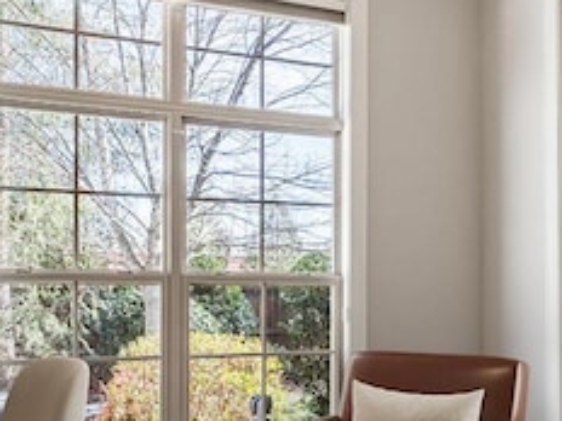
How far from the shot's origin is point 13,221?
3.36 metres

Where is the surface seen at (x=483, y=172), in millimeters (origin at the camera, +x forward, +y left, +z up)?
(3754, -1013, 187)

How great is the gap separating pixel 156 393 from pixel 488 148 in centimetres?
192

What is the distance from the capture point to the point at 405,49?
12.3 feet

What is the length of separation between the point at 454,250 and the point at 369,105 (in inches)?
31.8

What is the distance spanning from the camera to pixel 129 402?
337 cm

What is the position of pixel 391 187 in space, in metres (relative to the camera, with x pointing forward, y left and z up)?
(3.66, -0.54, 0.11)

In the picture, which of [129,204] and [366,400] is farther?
[129,204]

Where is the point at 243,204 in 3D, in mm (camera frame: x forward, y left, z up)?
(3587, 150, 17)

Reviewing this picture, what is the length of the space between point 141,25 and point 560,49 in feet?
5.89

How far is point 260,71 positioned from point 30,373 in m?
1.83

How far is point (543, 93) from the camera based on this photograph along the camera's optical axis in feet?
10.6

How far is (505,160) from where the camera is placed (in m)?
3.55

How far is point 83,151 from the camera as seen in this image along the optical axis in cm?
344

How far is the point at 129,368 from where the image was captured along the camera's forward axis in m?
3.38

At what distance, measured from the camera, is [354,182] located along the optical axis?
361 cm

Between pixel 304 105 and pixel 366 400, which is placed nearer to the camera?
pixel 366 400

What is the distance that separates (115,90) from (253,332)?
1.19 metres

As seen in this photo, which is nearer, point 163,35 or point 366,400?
point 366,400

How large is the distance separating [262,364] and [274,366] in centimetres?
6

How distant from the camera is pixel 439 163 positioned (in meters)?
3.73
